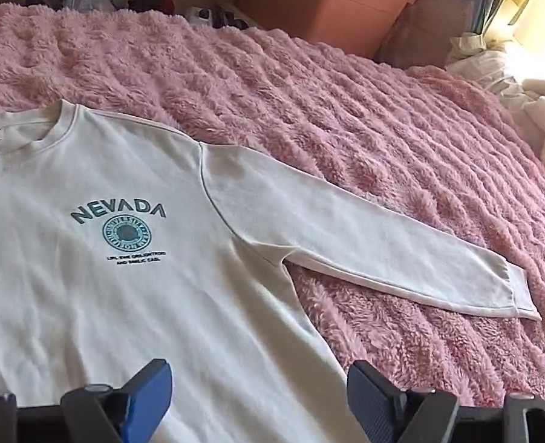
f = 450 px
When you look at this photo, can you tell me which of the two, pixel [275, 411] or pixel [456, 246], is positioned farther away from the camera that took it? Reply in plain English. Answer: Ranking pixel [275, 411] and pixel [456, 246] by depth, the farther comes out as pixel [456, 246].
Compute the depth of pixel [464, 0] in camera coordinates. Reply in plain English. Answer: From where the picture was taken, pixel [464, 0] is about 1.380 meters away.
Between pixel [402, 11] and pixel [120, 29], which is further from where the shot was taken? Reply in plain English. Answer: Measured from the camera, the farther of pixel [120, 29] and pixel [402, 11] is pixel [402, 11].
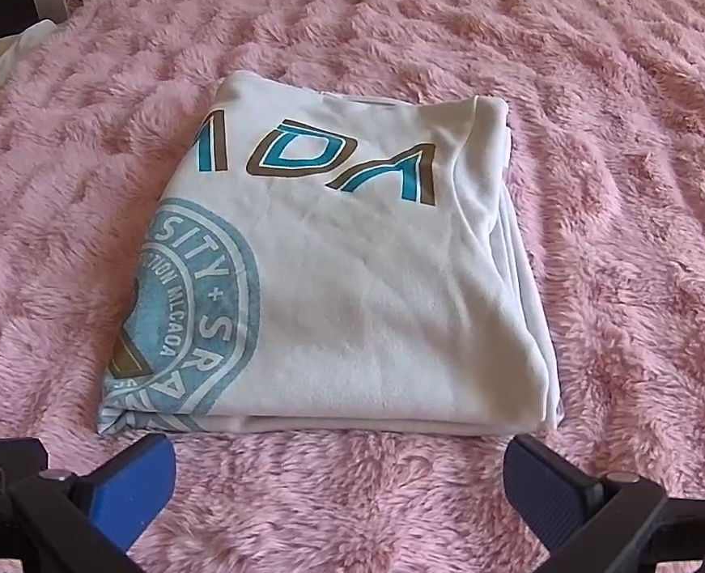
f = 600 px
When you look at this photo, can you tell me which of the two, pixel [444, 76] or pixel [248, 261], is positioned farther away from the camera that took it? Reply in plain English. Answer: Ranking pixel [444, 76] and pixel [248, 261] by depth, the farther comes out as pixel [444, 76].
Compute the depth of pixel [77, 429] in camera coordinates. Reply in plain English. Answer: From where the picture was taken, pixel [77, 429] is about 0.307 meters away.
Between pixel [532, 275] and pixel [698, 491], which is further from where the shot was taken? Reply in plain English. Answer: Measured from the camera, the farther of pixel [698, 491] and pixel [532, 275] is pixel [532, 275].
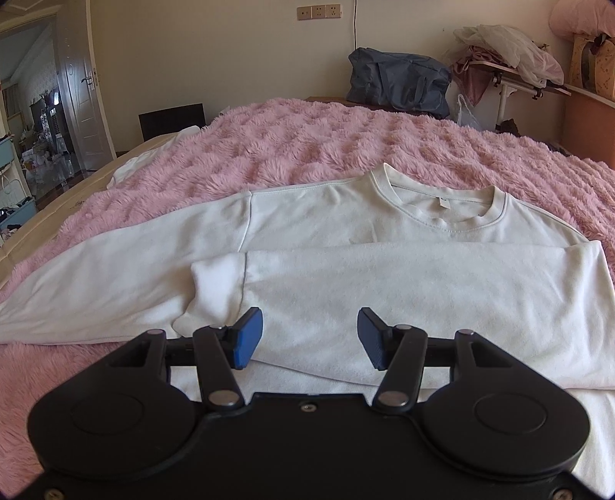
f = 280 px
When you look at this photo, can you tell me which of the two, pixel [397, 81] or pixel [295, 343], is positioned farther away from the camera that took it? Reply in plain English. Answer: Ranking pixel [397, 81] and pixel [295, 343] by depth, the farther comes out as pixel [397, 81].
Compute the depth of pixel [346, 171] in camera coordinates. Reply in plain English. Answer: From where the picture was taken, pixel [346, 171] is about 0.412 meters away.
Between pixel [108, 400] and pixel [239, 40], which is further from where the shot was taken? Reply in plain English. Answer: Measured from the camera, the farther of pixel [239, 40] and pixel [108, 400] is pixel [239, 40].
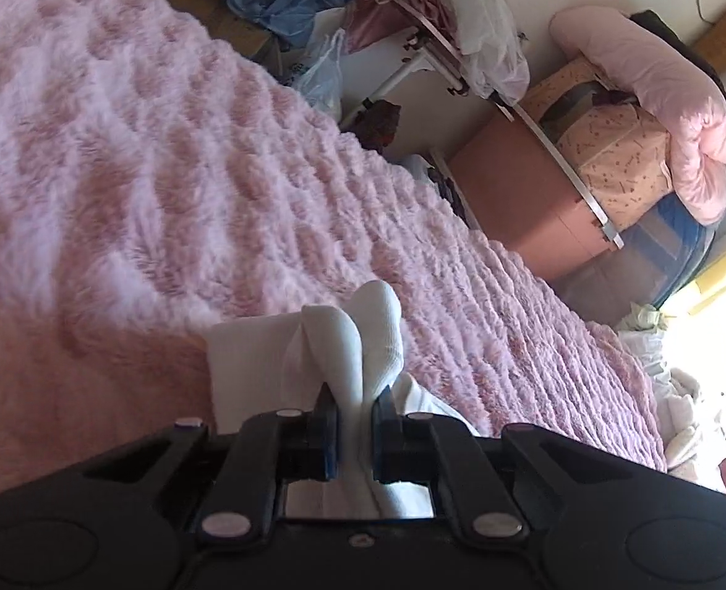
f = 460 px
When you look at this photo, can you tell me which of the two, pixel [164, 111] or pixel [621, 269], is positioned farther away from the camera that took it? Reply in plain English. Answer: Ranking pixel [164, 111] and pixel [621, 269] by depth, the farther comes out as pixel [621, 269].
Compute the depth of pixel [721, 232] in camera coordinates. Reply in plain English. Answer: From where the picture was taken, pixel [721, 232] is about 1.357 meters away.
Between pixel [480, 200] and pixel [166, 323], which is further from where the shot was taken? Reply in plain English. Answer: Measured from the camera, the farther of pixel [166, 323] and pixel [480, 200] is pixel [480, 200].
